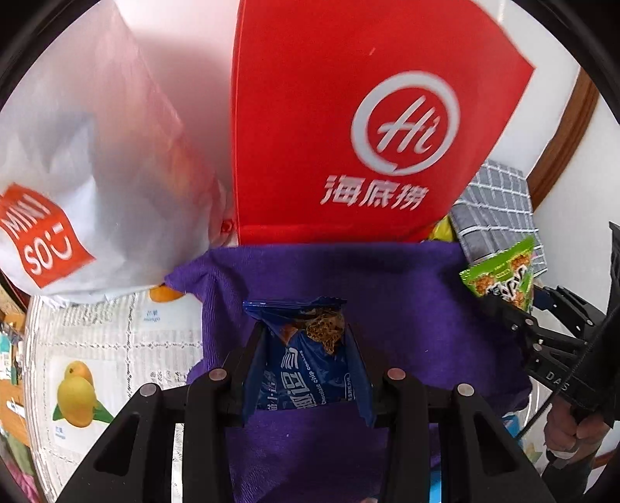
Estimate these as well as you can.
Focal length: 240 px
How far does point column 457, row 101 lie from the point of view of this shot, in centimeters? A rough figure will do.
Maybe 11 centimeters.
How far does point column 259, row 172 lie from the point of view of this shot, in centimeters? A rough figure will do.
Maybe 15 centimeters.
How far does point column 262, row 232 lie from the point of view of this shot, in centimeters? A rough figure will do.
Maybe 20 centimeters.
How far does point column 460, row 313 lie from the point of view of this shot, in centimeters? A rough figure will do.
Maybe 24 centimeters.
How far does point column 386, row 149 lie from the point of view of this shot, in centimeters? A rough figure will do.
Maybe 14 centimeters.
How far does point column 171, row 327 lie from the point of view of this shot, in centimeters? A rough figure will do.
Maybe 18 centimeters.
